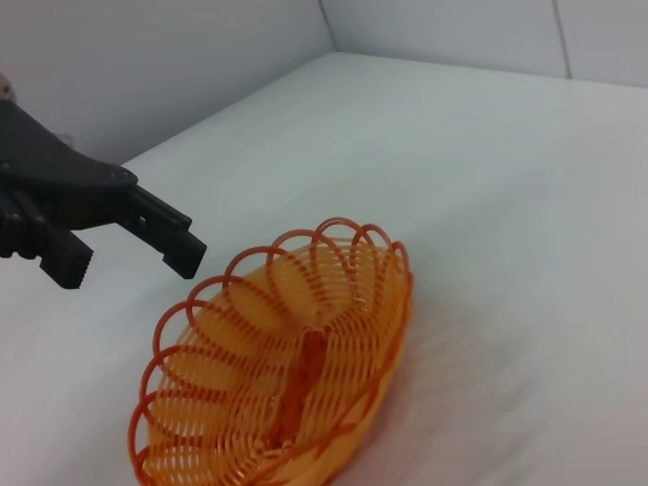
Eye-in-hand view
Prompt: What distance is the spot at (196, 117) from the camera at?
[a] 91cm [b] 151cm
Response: a

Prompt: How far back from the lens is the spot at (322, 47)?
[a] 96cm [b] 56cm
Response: a

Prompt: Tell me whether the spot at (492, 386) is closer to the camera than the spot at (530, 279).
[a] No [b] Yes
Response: b

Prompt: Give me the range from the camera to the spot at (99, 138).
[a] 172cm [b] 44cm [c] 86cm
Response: c

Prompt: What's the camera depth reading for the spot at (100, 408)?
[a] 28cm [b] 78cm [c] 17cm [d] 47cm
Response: d

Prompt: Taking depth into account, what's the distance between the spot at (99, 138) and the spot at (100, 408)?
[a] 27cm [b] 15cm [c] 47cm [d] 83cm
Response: c

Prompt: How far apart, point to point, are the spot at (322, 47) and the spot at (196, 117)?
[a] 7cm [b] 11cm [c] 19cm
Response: c

